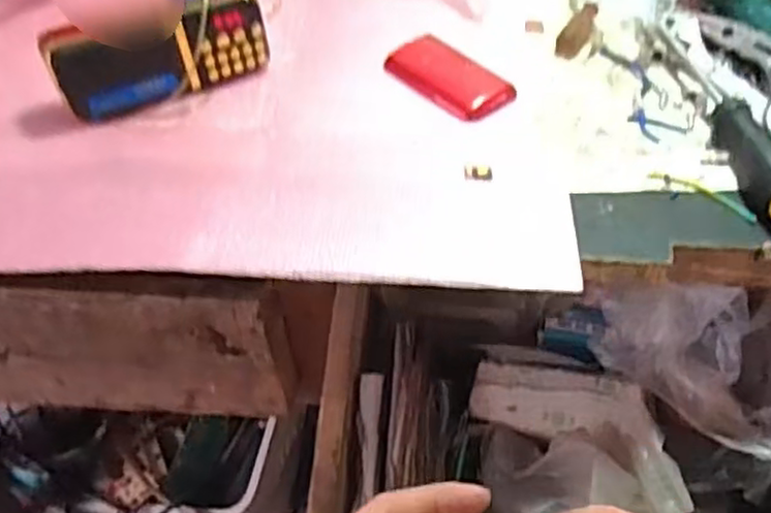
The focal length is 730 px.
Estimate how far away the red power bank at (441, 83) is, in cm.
45.4
